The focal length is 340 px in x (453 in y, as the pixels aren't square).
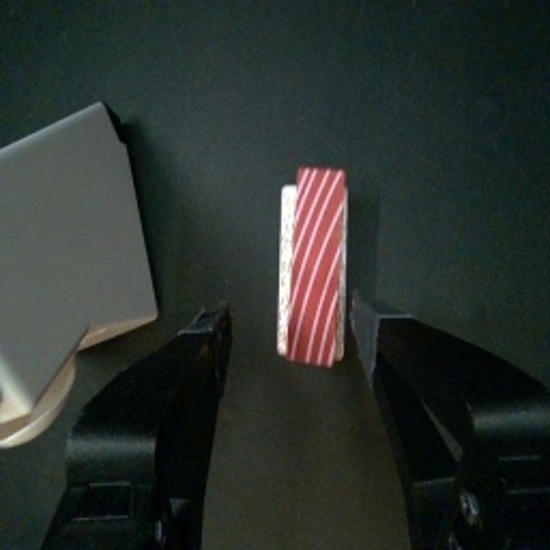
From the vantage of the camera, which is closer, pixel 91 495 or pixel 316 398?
pixel 91 495

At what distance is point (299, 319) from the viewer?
15.4 cm

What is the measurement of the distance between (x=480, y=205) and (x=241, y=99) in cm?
13.8

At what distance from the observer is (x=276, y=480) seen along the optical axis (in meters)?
0.186

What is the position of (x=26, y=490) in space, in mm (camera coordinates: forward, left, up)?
(225, 168, -110)

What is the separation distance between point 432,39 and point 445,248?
8.4 centimetres

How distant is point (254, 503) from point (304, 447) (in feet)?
0.123

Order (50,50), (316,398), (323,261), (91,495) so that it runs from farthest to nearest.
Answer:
(50,50), (316,398), (323,261), (91,495)

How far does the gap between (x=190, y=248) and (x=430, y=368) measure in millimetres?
152

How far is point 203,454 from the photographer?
4.24 inches

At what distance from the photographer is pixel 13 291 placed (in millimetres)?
113

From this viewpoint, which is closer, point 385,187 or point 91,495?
point 91,495

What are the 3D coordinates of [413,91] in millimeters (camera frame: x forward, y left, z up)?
(179, -73, 73)

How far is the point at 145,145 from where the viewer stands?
21.3 cm

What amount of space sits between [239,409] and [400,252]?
0.110 metres

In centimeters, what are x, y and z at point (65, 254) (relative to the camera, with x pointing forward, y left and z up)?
(13.9, 8.8, 0.6)

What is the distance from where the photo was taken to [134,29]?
21.7 centimetres

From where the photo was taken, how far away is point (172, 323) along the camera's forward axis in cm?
20.4

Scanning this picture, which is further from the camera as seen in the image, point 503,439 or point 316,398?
point 316,398

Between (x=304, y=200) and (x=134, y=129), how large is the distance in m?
0.127

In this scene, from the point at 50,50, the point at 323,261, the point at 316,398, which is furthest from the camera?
the point at 50,50

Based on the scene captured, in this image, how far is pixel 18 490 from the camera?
227mm

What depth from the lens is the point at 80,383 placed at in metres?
0.217
